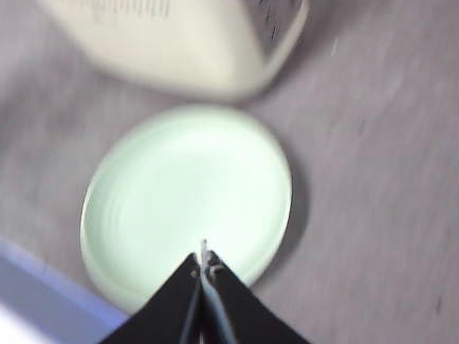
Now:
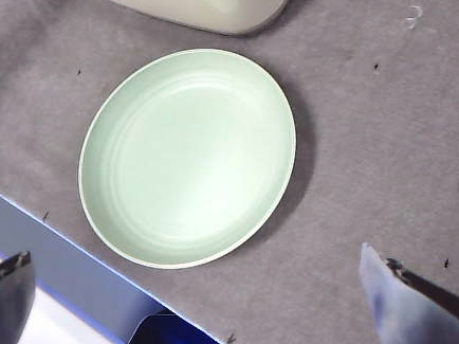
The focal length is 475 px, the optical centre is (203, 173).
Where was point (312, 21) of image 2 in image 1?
[302, 86]
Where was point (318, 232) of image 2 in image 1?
[316, 277]
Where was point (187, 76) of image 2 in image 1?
[187, 134]
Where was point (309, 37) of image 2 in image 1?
[299, 99]
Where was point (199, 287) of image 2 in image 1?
hidden
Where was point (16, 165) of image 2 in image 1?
[16, 218]
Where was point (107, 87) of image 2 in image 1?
[110, 144]
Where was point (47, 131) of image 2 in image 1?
[49, 186]
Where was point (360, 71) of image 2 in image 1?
[347, 128]
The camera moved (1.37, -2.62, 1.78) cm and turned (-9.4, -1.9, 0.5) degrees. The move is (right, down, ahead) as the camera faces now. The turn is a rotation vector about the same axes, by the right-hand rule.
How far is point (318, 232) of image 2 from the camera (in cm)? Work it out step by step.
Match in image 1: (316, 277)
Lens distortion: small
Corrected for the turn = (316, 277) rotated by (9.4, 1.9, -0.5) degrees = (331, 197)
Disparity in y = 197 − 232 = -35 px
Pixels from centre = 197 − 173 = 24 px
Depth = (focal length × move down − pixels from centre × move ahead) / disparity = (475 × (-2.62) − 24 × 1.78) / (-35) = (-1244.5 − 42.72) / (-35) = -1287.22 / (-35) = 36.8 cm
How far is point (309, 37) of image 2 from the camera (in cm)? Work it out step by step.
Match in image 1: (299, 99)
Lens distortion: small
Corrected for the turn = (299, 99) rotated by (9.4, 1.9, -0.5) degrees = (319, 14)
Disparity in y = 14 − 37 = -23 px
Pixels from centre = 14 − 173 = -159 px
Depth = (focal length × move down − pixels from centre × move ahead) / disparity = (475 × (-2.62) − (-159) × 1.78) / (-23) = (-1244.5 − (-283.02)) / (-23) = -961.48 / (-23) = 41.8 cm
